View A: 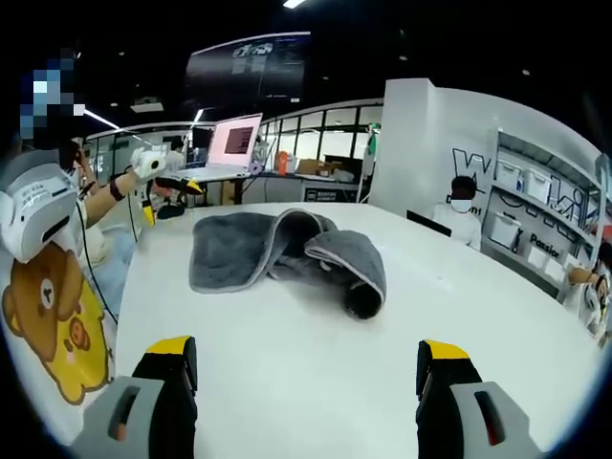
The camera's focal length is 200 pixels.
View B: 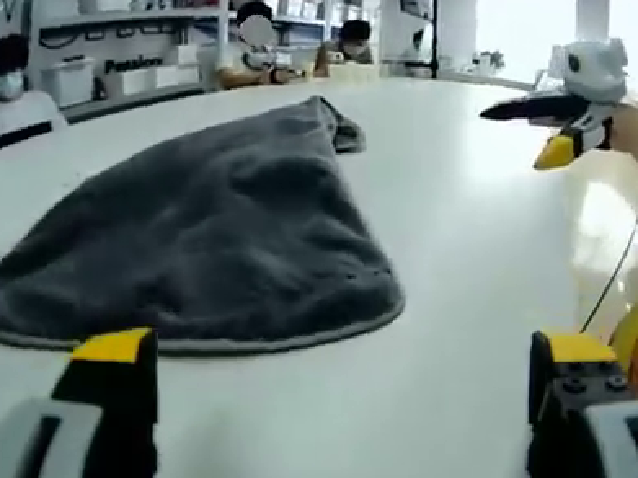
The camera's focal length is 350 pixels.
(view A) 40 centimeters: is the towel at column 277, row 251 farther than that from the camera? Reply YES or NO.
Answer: NO
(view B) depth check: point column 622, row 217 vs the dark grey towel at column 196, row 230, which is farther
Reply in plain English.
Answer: Checking point column 622, row 217 against the dark grey towel at column 196, row 230, the farther from the camera turns out to be point column 622, row 217.
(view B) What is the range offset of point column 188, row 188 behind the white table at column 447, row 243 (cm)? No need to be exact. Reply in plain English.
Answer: The front-to-back separation from the white table at column 447, row 243 back to point column 188, row 188 is 5 centimeters.
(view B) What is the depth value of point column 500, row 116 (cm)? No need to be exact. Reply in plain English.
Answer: Point column 500, row 116 sits 38 centimeters from the camera.
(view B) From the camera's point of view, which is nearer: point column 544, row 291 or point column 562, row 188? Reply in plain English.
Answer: Comparing point column 544, row 291 and point column 562, row 188, the smaller distance from the camera belongs to point column 544, row 291.
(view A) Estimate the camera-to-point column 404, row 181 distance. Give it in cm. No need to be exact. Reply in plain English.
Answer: Point column 404, row 181 is at a depth of 234 centimeters.
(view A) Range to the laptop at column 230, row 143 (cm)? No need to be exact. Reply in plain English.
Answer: The camera sees the laptop at column 230, row 143 at a depth of 74 centimeters.
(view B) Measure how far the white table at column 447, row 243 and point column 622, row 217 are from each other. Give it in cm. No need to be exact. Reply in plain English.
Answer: Measured point to point, the white table at column 447, row 243 and point column 622, row 217 are 266 centimeters apart.
